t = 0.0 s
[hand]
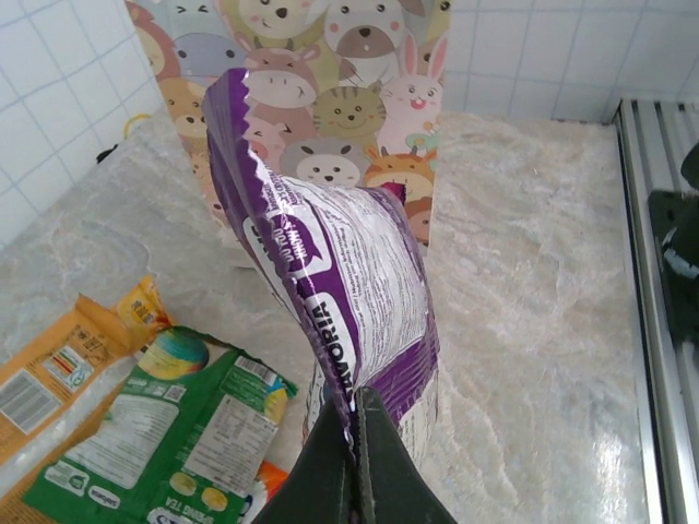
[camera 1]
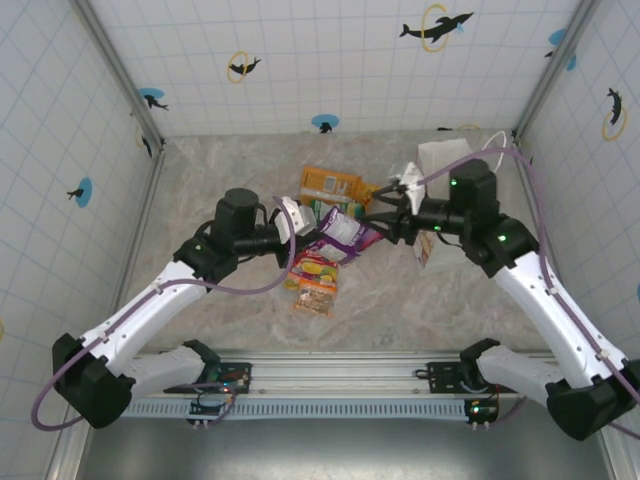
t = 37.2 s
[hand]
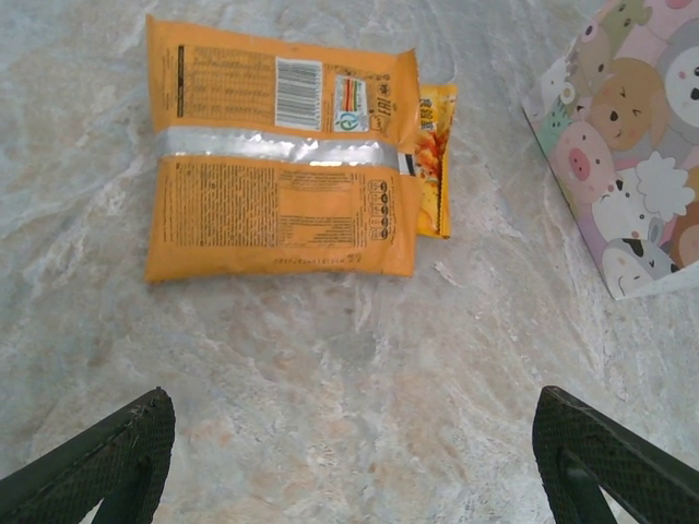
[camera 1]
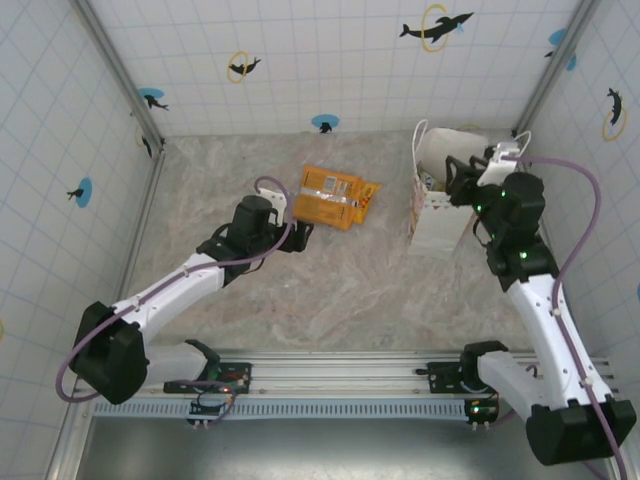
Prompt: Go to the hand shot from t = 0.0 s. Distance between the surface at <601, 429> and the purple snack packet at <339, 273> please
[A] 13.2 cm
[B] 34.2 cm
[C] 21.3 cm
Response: B

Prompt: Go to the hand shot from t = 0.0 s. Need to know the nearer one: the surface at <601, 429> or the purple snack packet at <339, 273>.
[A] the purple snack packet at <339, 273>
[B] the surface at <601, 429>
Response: A

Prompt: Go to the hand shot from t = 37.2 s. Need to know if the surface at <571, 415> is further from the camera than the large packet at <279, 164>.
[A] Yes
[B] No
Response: B

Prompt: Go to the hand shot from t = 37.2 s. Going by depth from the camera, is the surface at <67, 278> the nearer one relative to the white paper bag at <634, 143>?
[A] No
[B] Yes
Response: B

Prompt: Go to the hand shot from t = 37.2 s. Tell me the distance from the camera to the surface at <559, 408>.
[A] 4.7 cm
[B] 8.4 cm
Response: B

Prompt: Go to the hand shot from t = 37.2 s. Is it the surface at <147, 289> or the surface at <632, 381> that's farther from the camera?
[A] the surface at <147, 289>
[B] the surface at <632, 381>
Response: B

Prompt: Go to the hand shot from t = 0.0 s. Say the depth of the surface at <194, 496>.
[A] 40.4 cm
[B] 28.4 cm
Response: B

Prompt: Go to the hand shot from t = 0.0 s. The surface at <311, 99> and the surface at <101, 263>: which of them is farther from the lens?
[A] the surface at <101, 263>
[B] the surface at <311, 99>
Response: A

